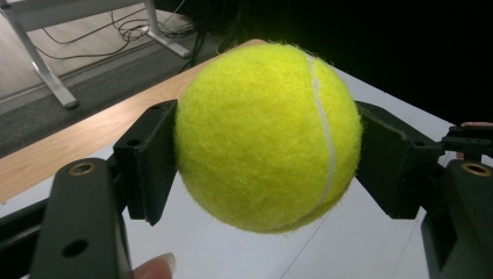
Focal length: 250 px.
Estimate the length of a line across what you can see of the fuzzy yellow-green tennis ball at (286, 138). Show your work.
Real span ≈ 6.5 cm
Edge pixels: (176, 138), (361, 138)
Apparent span = 361 - 176 = 185 px
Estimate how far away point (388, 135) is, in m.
0.082
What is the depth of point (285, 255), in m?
0.291
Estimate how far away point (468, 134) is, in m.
0.337
